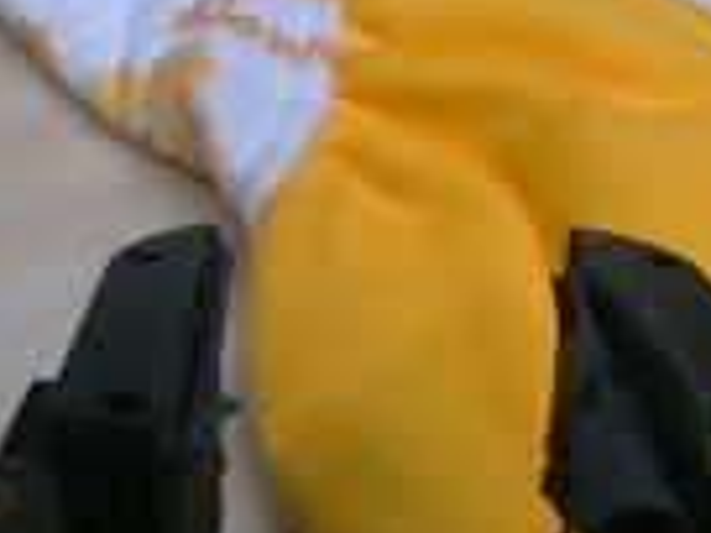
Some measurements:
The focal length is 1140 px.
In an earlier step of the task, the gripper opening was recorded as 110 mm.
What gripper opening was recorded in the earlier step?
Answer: It was 110 mm.
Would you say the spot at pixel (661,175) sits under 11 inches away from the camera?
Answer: Yes
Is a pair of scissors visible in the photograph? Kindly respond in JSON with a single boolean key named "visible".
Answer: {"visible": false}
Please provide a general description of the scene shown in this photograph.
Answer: The photograph is a close view of a soft fabric item lying on a pale, light-coloured surface. Much of the fabric is plain yellow, while a white section at the upper left bears an orange and tan pattern and some orange lettering. Two dark gripper jaws extend into the view from the left and right sides.
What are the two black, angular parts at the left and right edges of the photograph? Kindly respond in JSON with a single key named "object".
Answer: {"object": "gripper jaws"}
